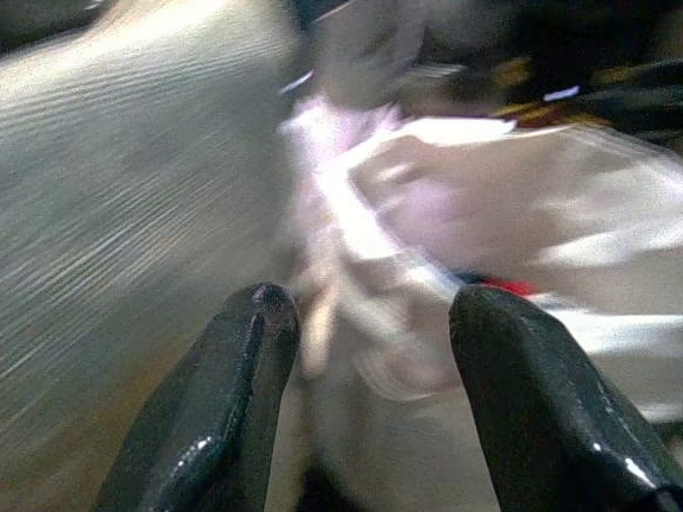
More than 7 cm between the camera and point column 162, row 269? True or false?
true

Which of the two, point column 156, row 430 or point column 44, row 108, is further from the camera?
Of point column 156, row 430 and point column 44, row 108, the one sitting further away is point column 44, row 108.

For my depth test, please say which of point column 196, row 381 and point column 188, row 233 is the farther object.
Between point column 196, row 381 and point column 188, row 233, the more distant from the lens is point column 188, row 233.

